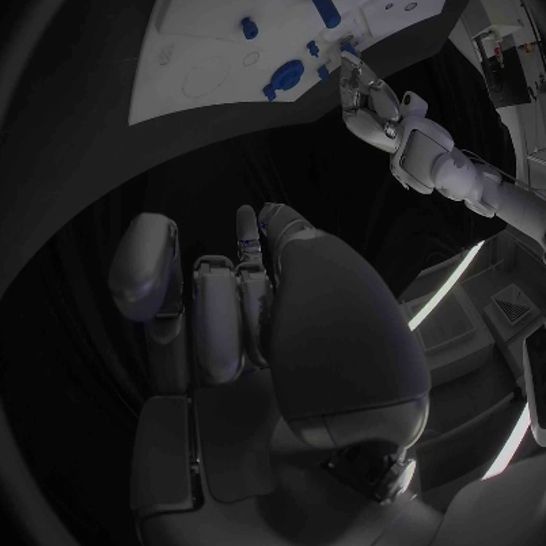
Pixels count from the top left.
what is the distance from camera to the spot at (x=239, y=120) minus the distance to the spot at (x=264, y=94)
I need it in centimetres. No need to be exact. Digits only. 7
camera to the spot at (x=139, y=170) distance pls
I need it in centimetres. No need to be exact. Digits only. 26
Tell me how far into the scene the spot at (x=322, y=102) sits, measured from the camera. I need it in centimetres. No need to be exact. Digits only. 51
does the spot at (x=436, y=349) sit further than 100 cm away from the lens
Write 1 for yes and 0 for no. 1
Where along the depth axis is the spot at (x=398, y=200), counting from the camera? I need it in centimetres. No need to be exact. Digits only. 86
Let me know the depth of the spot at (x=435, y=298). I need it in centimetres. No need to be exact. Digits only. 130
